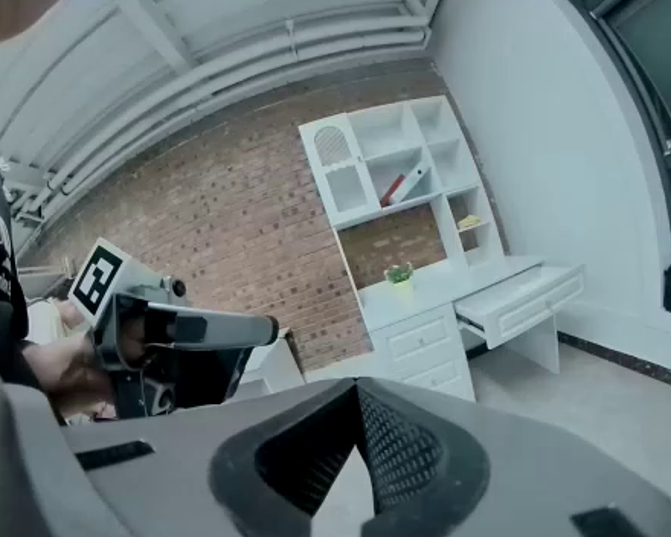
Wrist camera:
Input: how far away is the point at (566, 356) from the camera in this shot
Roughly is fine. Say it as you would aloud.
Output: one hundred three centimetres
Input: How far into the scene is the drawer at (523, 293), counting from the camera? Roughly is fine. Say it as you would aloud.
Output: seventy-one centimetres
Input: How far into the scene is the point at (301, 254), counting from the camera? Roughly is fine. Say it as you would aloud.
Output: one hundred sixty-two centimetres
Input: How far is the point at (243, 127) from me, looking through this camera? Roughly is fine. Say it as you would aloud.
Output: one hundred sixty-one centimetres
